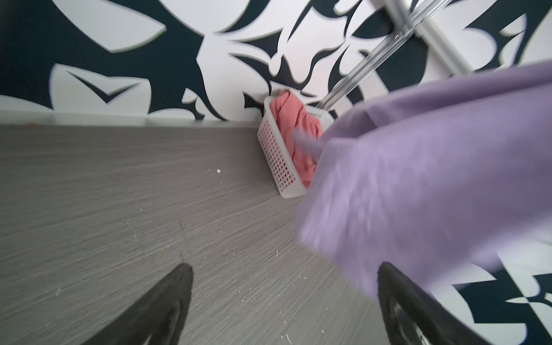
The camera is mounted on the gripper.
- Estimate how far from the lens the wall at (x=209, y=59) is. Use mm.
- 362 mm
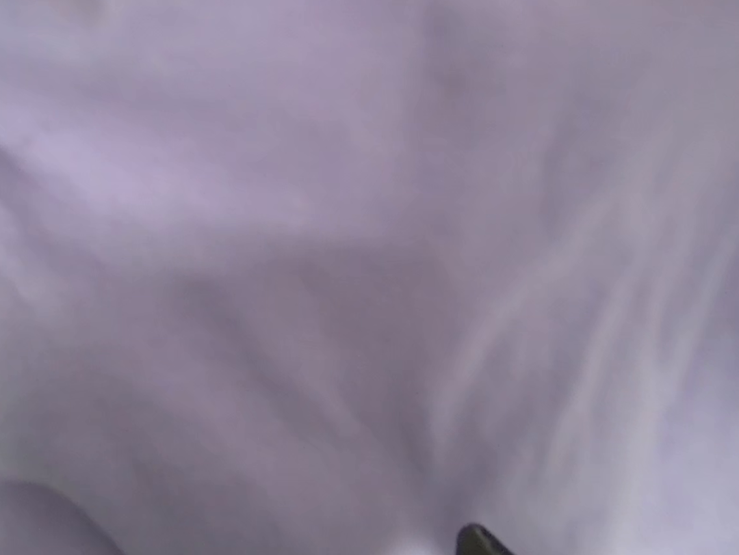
- Estimate how far from the lens the spot at pixel (x=43, y=102) is. Use mm.
- 72 mm
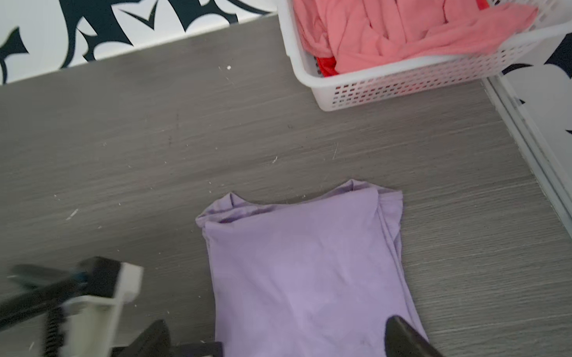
- Estimate how far from the lens the lavender tee at (x=304, y=266) is. Use mm.
- 337 mm
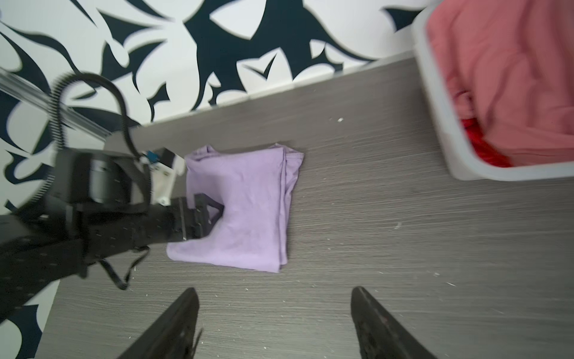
- Estimate how far from the lens the lavender t-shirt at (x=248, y=211) is. Use mm.
- 400 mm
